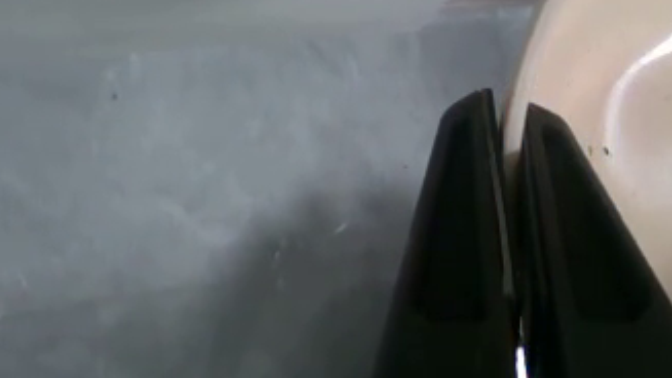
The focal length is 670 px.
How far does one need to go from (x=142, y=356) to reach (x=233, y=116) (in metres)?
0.258

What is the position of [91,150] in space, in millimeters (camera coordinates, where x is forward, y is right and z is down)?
(705, -235, -39)

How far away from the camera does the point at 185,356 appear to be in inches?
28.70

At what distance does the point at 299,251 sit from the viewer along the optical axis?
2.417ft

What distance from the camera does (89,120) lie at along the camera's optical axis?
2.309 feet

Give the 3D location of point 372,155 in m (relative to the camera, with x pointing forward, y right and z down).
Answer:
(0.742, 0.043, -0.038)

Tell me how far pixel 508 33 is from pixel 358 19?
0.903 feet

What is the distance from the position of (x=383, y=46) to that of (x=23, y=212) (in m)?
0.393

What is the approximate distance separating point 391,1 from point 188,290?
1.238 feet

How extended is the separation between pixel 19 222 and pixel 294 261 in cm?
26.2

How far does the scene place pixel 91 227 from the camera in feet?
2.321

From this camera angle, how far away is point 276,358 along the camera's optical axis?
2.425 feet

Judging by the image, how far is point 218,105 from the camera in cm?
72.1

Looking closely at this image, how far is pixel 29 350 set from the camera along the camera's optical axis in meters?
0.709

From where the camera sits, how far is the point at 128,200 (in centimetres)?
71.1

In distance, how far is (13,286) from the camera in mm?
701

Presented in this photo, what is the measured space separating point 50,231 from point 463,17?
484mm

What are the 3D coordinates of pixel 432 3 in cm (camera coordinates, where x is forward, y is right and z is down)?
(53.8, 7.9, -15.3)
